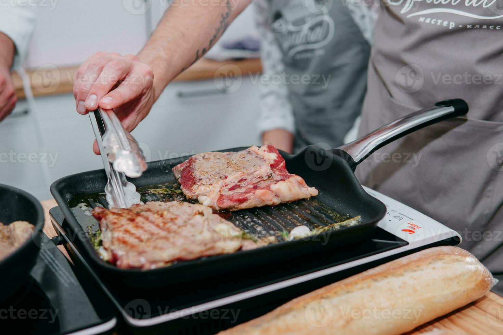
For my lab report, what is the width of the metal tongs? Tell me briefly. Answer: Around 4.2 cm, I'd say.
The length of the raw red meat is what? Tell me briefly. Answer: Roughly 16.5 cm at its longest.
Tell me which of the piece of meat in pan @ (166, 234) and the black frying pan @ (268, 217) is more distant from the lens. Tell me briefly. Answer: I'd go with the black frying pan.
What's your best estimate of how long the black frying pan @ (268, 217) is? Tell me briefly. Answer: It comes to about 45.0 cm.
